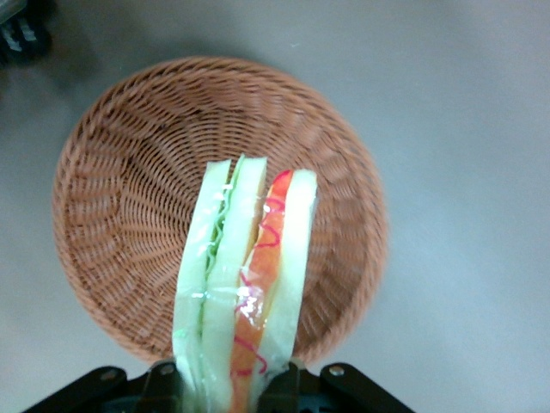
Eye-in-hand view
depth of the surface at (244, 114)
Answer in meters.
0.30 m

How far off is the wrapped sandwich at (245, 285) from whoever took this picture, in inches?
4 in

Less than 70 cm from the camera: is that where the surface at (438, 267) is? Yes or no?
yes

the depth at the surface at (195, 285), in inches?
5 in

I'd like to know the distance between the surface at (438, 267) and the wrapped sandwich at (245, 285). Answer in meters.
0.28 m

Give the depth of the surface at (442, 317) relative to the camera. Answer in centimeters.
35 cm

